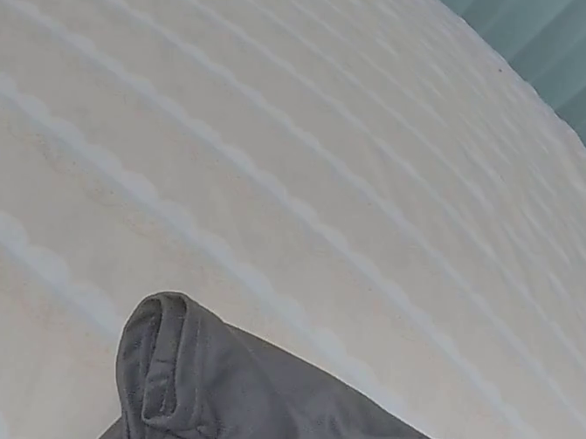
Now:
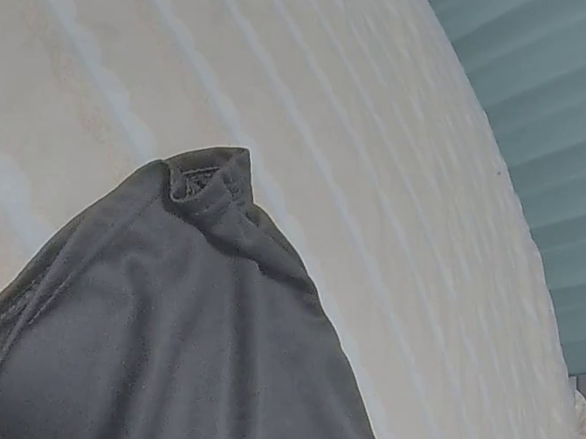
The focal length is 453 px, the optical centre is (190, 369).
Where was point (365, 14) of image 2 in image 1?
out of view
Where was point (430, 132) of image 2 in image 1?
[410, 62]
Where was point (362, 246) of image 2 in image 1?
[377, 197]
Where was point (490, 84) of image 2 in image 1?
out of view
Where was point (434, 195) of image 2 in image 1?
[435, 120]
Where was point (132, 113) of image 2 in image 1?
[126, 171]
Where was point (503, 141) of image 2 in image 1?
[494, 36]
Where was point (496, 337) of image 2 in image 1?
[553, 230]
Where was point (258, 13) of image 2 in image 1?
[201, 34]
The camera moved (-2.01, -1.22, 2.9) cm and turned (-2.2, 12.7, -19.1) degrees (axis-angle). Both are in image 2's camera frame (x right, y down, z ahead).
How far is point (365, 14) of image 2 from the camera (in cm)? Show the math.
In image 1: out of view, so can't triangulate
Depth by eye ≈ 45.6 cm
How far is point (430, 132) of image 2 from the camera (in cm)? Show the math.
In image 1: (410, 62)
Lens distortion: too large to triangulate
Depth by eye ≈ 50.8 cm
